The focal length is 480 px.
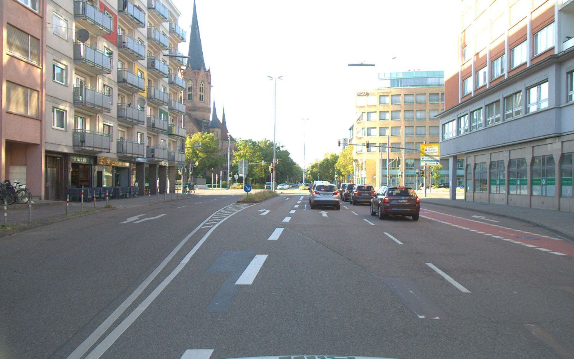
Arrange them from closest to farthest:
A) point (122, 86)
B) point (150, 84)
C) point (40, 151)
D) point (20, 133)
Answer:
point (20, 133), point (40, 151), point (122, 86), point (150, 84)

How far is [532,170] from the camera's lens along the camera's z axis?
3010cm

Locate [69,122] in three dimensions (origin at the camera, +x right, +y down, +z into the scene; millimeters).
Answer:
(-14725, -3397, 31969)

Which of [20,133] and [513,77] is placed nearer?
[20,133]

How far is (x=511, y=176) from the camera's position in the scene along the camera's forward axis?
33.5 meters

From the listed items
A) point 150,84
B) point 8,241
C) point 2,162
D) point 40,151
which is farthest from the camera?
point 150,84

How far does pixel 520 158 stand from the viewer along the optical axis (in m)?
31.7

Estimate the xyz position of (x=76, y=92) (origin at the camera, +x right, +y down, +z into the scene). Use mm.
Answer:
(-14521, -5378, 32606)

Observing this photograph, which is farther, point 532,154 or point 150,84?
point 150,84

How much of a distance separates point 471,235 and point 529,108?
62.4ft

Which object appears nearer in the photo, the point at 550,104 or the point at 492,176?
the point at 550,104

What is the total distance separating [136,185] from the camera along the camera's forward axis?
4646cm

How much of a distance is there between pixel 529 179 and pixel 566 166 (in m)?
4.27

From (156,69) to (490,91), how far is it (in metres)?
32.5

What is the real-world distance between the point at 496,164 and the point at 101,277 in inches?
1312

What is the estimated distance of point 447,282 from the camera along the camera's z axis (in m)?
7.42

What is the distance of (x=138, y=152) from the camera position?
42497 mm

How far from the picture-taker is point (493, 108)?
3541 cm

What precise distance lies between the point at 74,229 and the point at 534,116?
25.7 meters

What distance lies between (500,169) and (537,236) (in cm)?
2131

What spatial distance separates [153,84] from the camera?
5093 cm

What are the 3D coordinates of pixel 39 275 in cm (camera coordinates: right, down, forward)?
(-433, 160, 827)

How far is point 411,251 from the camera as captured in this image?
10693mm
